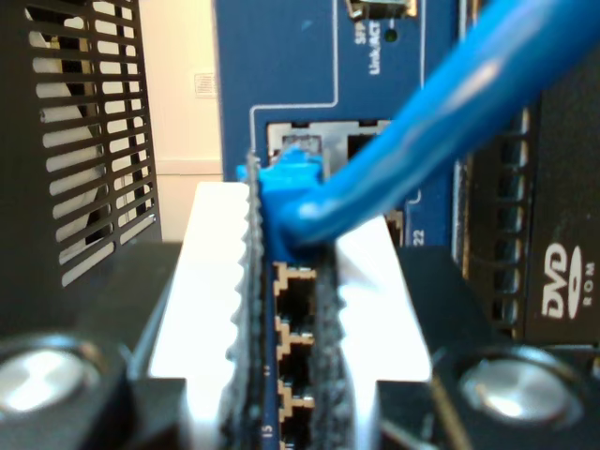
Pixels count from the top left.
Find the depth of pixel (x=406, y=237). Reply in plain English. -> It's about 120 millimetres away.
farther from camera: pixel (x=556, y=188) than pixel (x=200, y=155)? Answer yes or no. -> No.
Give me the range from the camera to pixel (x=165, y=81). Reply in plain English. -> I'd estimate 2552 millimetres.
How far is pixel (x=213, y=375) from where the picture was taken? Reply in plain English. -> Roughly 67 millimetres from the viewpoint.
